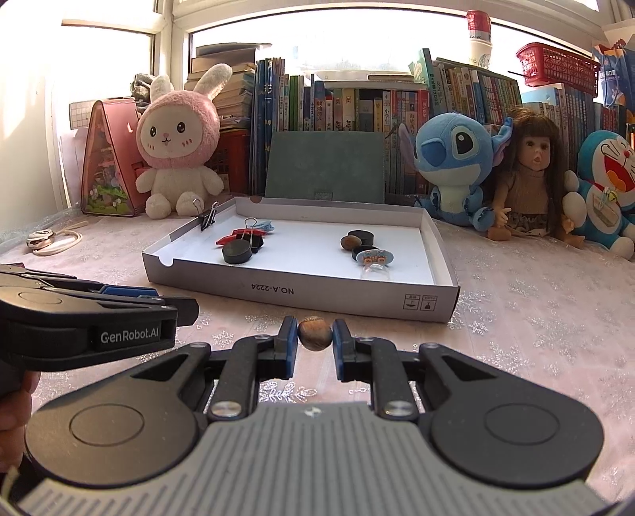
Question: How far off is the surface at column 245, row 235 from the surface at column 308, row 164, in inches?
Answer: around 9.1 inches

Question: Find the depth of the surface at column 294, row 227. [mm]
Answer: around 428 millimeters

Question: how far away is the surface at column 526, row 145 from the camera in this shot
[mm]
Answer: around 373 millimeters

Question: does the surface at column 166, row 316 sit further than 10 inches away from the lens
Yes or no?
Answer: no

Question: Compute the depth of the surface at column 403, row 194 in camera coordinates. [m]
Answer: around 0.587 meters

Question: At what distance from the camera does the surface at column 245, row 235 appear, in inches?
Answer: around 13.9 inches

